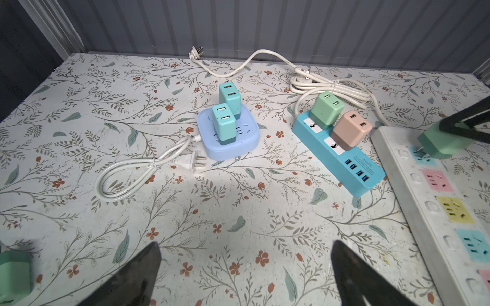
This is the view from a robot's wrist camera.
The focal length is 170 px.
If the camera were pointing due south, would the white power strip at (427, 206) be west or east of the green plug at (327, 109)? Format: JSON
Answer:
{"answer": "west"}
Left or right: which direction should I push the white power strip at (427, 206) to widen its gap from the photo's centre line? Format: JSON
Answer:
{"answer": "right"}
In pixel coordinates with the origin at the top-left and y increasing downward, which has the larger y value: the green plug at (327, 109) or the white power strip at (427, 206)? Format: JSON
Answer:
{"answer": "the white power strip"}
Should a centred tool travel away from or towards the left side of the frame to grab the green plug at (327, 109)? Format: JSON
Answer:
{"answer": "away from"}
